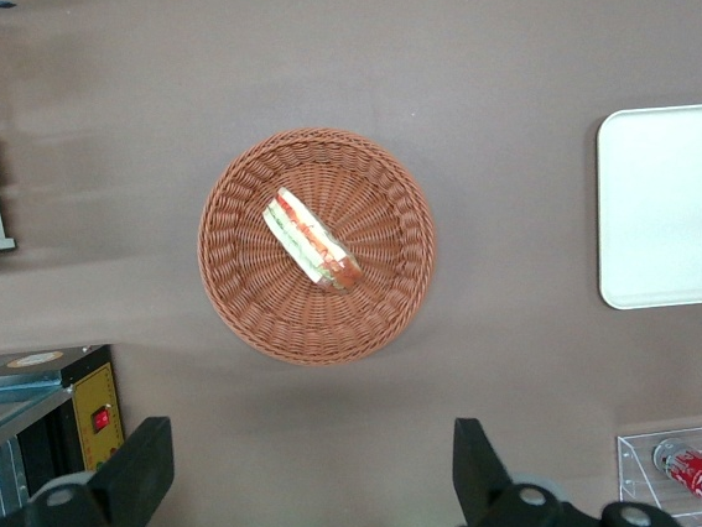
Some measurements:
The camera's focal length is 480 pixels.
The photo places the basket located at <230, 278> at a depth of 624 mm.
The distance from the camera to the sandwich located at <312, 241> is 542 mm.
From the lens, the spot at pixel <256, 454> is about 672 mm away.
Relative to the camera, the tray located at <679, 205> sits at a depth of 644 mm.
The z-distance from the camera to the spot at pixel <202, 385> is 661 mm.
